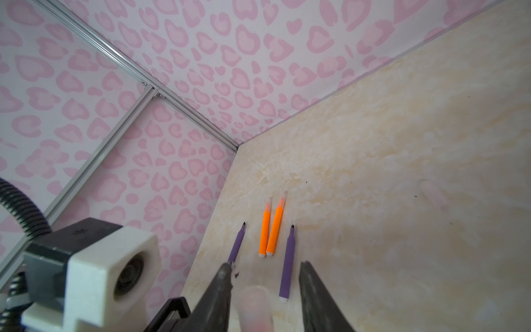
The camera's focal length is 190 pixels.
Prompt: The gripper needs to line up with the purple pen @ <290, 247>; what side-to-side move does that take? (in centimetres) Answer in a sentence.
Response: The lateral move that lines the hand up with the purple pen @ <290, 247> is 5.3 cm to the right.

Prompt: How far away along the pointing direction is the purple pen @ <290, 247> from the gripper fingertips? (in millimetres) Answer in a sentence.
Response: Looking down the gripper's axis, the fingertips are behind the purple pen @ <290, 247> by 188 mm.

